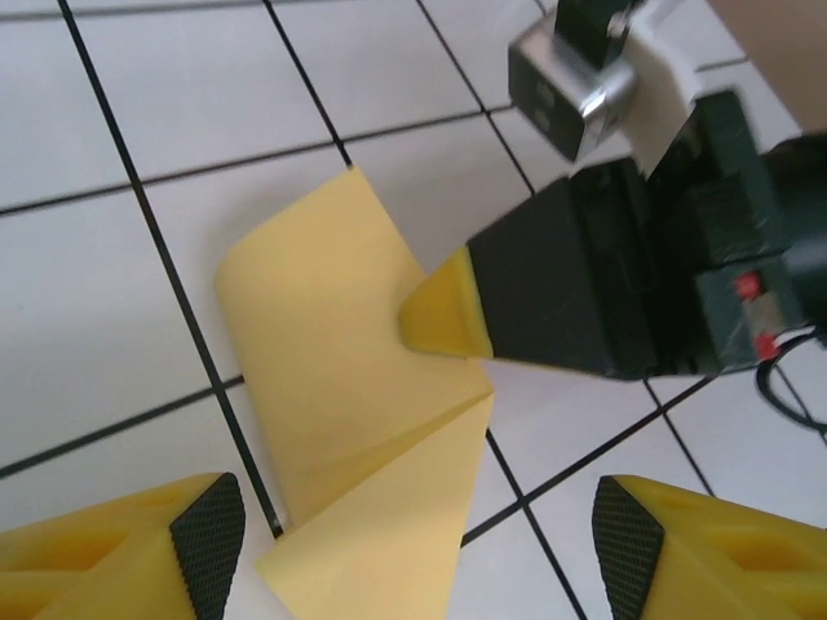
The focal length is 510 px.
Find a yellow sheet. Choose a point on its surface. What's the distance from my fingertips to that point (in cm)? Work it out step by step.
Where the fingertips would meet: at (418, 499), depth ≈ 9.4 cm
Yellow sheet: at (375, 425), depth ≈ 17.3 cm
Forward = object depth - fingertip depth = 17.3 - 9.4 = 7.9 cm
Right of the fingertips ≈ -1.4 cm
Down from the fingertips ≈ 0.4 cm
Distance = sqrt(forward^2 + right^2 + down^2) = sqrt(7.9^2 + (-1.4)^2 + 0.4^2) = 8.0 cm
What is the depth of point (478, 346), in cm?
14.9
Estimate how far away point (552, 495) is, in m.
0.235
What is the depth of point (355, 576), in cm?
16.5
